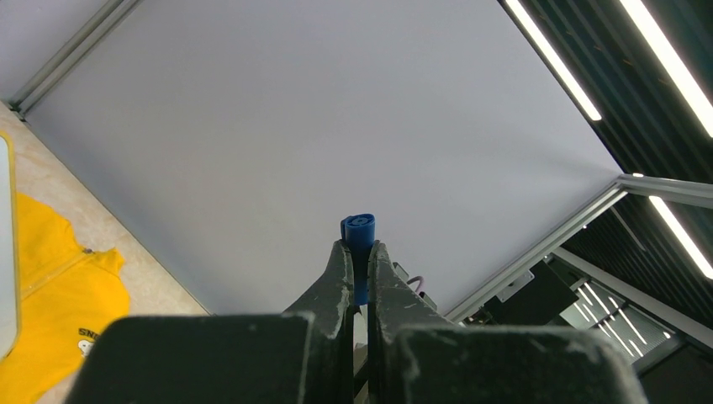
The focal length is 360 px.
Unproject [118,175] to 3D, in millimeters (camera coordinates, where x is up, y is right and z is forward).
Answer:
(63, -572, 845)

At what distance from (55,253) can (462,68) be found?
0.815 meters

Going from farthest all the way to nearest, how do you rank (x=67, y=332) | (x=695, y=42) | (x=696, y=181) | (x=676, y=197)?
(x=696, y=181), (x=695, y=42), (x=676, y=197), (x=67, y=332)

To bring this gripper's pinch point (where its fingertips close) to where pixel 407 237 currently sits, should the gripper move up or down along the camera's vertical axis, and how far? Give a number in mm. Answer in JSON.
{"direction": "down", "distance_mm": 65}

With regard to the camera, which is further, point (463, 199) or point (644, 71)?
point (644, 71)

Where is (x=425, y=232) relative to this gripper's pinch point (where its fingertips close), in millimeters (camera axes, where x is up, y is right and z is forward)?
(-53, 150, 713)

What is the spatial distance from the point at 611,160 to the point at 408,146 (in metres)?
0.473

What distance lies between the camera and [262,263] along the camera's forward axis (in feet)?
2.879

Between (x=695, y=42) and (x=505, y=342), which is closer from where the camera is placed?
(x=505, y=342)

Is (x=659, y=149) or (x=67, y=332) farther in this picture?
(x=659, y=149)

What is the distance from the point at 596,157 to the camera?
2.723 ft

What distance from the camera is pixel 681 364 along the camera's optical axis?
12.154 ft

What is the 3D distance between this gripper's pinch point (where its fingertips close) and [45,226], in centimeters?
61.1

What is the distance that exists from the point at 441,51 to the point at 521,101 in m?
0.213

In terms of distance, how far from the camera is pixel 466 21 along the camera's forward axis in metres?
0.783

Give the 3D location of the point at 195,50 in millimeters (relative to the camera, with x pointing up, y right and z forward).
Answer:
(337, -370, 798)

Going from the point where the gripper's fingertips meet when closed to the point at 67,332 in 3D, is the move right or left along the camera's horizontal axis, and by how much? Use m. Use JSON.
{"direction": "left", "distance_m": 0.405}

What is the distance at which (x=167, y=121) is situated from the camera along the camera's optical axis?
2.704 feet

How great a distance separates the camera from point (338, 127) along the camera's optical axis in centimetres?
82.4

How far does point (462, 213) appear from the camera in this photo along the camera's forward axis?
2.801 feet

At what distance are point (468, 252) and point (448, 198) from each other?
5.63 inches

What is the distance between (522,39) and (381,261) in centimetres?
84.2

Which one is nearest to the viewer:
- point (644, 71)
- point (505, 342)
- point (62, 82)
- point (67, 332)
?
point (505, 342)

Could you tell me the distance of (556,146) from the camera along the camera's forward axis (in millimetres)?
826

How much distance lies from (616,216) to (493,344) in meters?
4.578

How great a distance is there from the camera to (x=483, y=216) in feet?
2.805

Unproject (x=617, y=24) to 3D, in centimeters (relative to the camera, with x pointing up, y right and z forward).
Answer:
(100.8, 145.1, 204.1)
